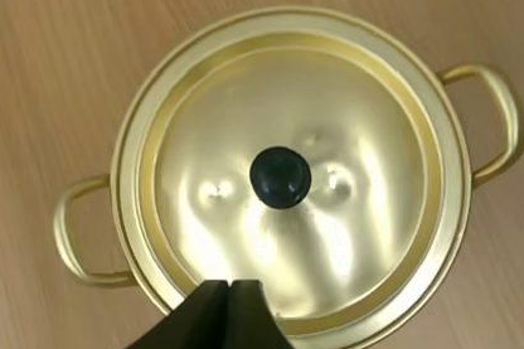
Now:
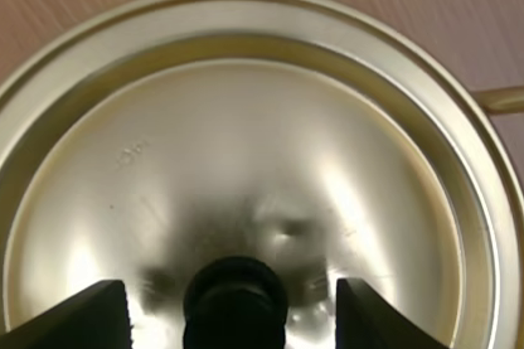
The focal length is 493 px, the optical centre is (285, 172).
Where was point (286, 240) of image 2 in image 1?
[312, 142]
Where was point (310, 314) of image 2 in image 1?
[324, 190]
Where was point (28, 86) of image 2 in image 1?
[184, 54]
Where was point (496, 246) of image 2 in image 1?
[443, 160]
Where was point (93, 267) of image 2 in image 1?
[204, 155]
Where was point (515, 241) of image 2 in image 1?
[455, 158]
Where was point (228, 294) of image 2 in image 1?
[275, 154]
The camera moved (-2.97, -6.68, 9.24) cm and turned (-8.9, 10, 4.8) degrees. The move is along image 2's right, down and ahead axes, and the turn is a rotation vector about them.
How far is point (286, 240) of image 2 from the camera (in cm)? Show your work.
Same point in image 1: (312, 142)
Lens distortion: small
Corrected for the turn = (312, 142) rotated by (8.9, -10, -4.8) degrees = (219, 65)
Parallax in y = 65 - 240 = -175 px
Pixels from centre = 65 - 172 = -107 px
Depth = (focal length * move down - pixels from centre * move ahead) / parallax = (493 * (-6.68) - (-107) * 9.24) / (-175) = (-3293.24 - (-988.68)) / (-175) = -2304.56 / (-175) = 13.2 cm
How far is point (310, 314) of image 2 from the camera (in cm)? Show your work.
Same point in image 1: (324, 190)
Lens distortion: small
Corrected for the turn = (324, 190) rotated by (8.9, -10, -4.8) degrees = (236, 113)
Parallax in y = 113 - 314 = -201 px
Pixels from centre = 113 - 172 = -59 px
Depth = (focal length * move down - pixels from centre * move ahead) / parallax = (493 * (-6.68) - (-59) * 9.24) / (-201) = (-3293.24 - (-545.16)) / (-201) = -2748.08 / (-201) = 13.7 cm
